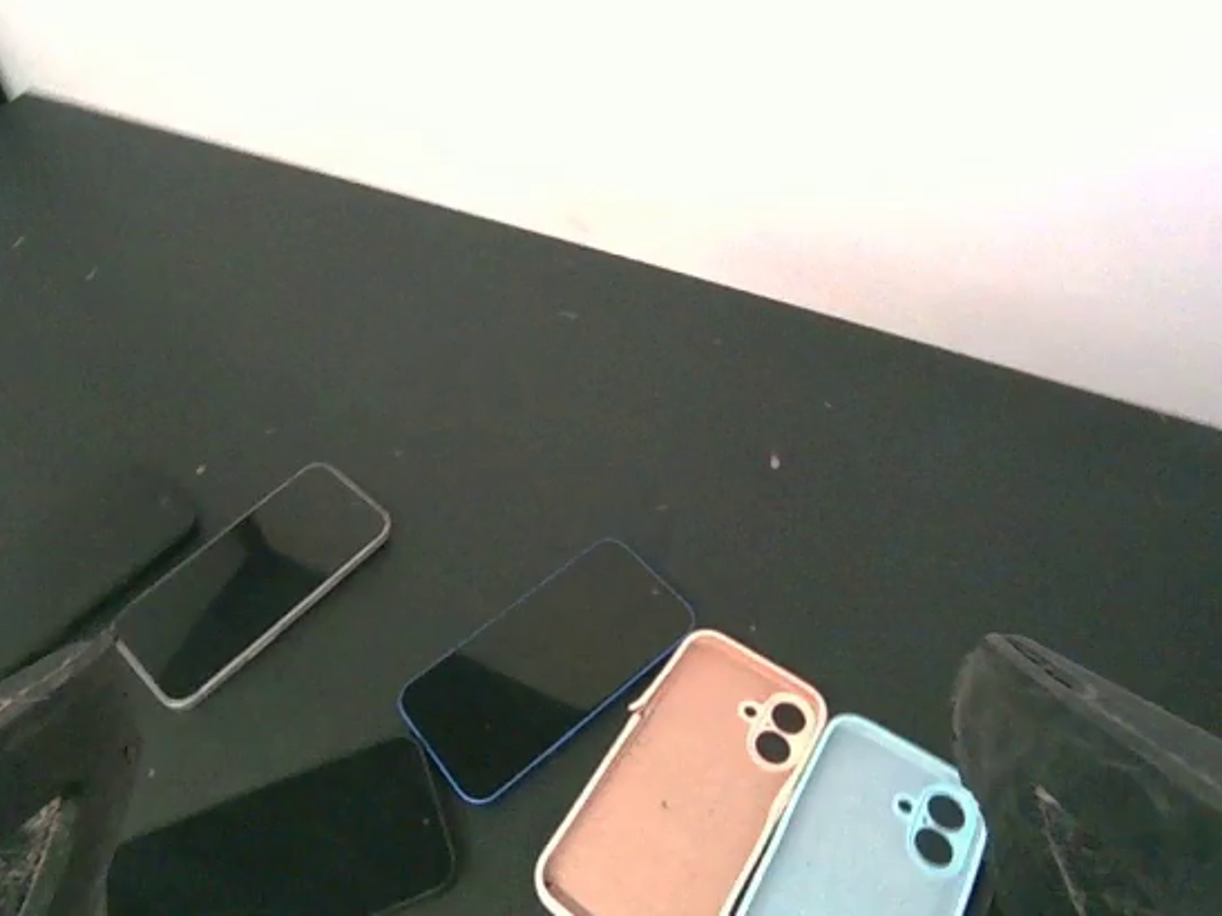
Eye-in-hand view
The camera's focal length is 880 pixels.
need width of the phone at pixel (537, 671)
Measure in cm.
6.9 centimetres.

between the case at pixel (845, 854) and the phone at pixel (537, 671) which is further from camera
The phone.

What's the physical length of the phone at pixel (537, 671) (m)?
0.148 metres.

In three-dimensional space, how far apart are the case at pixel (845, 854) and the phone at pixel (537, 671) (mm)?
158 millimetres.

